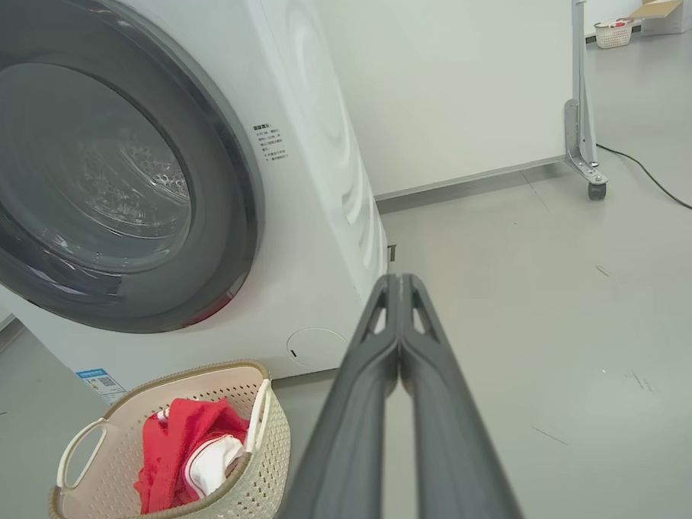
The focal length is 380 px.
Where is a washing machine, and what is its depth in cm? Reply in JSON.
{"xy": [128, 153], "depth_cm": 49.5}
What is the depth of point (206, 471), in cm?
48.0
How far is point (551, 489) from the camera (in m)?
0.451
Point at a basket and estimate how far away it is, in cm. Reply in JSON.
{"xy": [94, 501], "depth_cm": 49.8}
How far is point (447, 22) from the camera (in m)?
0.915
